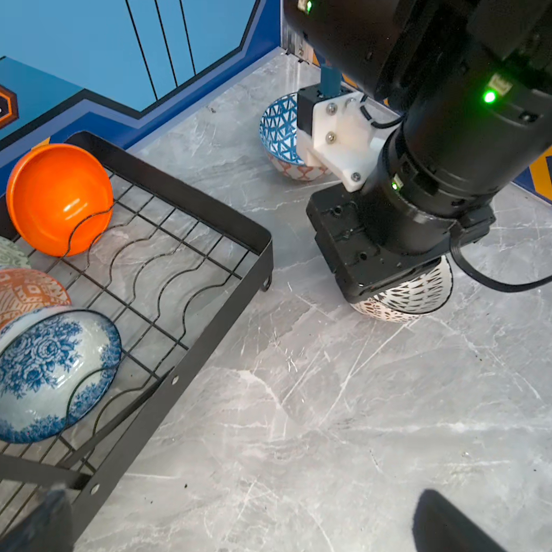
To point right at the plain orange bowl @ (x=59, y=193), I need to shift 8.0 inches to the left and 0.8 inches up.
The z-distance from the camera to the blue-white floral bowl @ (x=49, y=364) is 13.3 inches.
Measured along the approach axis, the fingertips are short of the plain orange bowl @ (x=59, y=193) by 13.7 inches.
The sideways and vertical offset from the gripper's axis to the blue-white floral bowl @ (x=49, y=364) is 7.2 inches to the left and 4.2 inches down.
